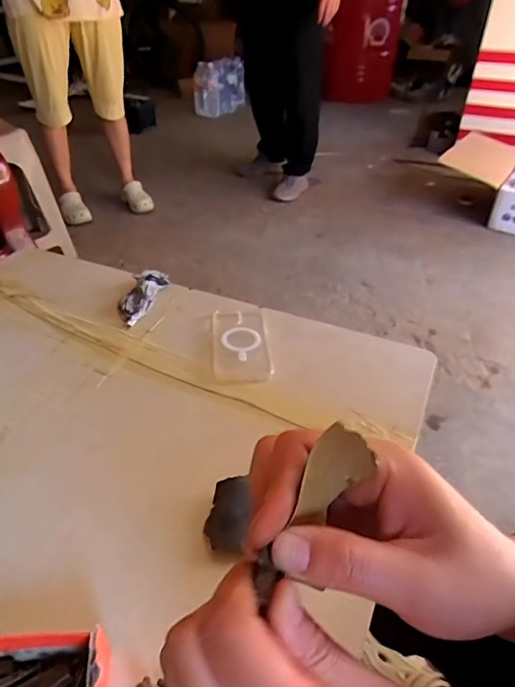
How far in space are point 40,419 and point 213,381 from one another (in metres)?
0.224

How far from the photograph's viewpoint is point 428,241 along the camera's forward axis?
1.869 meters

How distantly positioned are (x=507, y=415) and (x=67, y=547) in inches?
42.81

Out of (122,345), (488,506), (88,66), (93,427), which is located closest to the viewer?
(93,427)

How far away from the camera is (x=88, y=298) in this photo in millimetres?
810

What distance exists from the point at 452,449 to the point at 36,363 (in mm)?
910

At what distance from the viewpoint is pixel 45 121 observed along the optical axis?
1.989 m

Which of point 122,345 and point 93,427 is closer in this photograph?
point 93,427

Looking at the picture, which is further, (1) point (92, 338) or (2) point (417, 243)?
(2) point (417, 243)

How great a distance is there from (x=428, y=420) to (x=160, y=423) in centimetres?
79.8

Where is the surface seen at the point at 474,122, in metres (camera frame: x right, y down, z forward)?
(1.079, -1.103, 2.476)

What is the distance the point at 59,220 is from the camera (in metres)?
1.691

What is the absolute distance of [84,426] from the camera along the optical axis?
593mm

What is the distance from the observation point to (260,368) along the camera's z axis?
0.668 metres

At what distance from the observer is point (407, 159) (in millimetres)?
2554

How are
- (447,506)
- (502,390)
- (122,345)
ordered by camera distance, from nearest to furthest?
(447,506), (122,345), (502,390)

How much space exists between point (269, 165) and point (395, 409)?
6.679ft

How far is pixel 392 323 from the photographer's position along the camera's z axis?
1493 millimetres

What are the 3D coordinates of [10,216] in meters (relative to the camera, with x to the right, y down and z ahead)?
(-0.643, -0.330, 1.247)

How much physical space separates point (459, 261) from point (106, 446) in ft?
4.975

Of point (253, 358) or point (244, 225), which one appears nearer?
point (253, 358)

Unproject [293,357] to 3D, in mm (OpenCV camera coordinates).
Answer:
(51, 19, 692)

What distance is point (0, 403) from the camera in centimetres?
62.3
